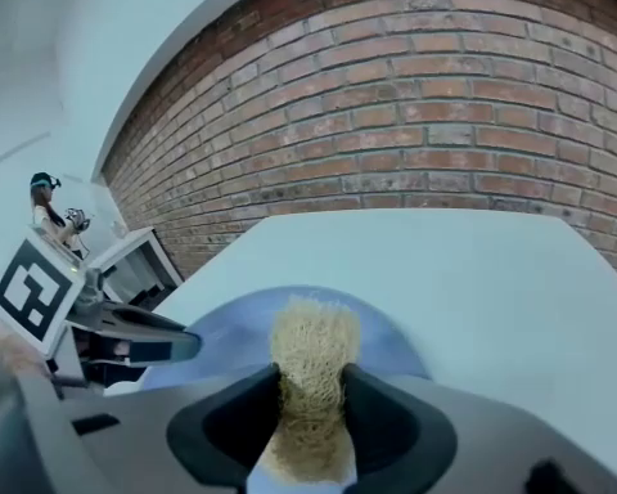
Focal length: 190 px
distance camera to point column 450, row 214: 370 millimeters.
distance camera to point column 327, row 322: 101 millimeters.
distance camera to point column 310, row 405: 85 millimeters.
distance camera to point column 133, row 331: 123 millimeters.
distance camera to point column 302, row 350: 94 millimeters.
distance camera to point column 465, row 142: 385 millimeters.
